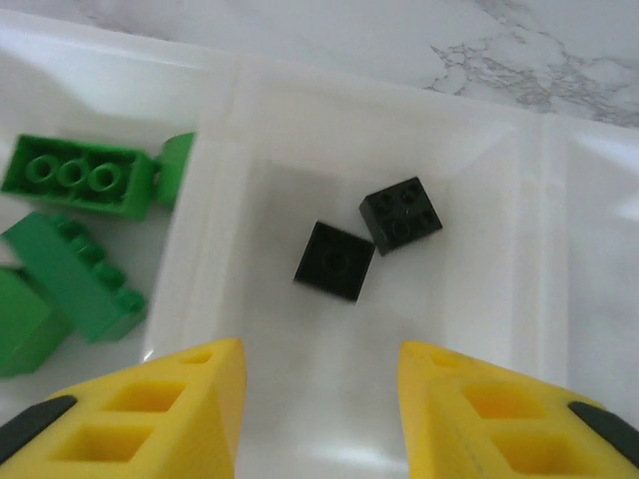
Reading the scene right to left like a line of text, which comes first, the square four-stud black lego at [400, 217] or the green brick at [54, 246]?
=> the square four-stud black lego
If the gripper was sweeping leftward in the camera view to line up with the green brick at [54, 246] and stopped now, which describes its error, overshot or stopped short?
=> stopped short
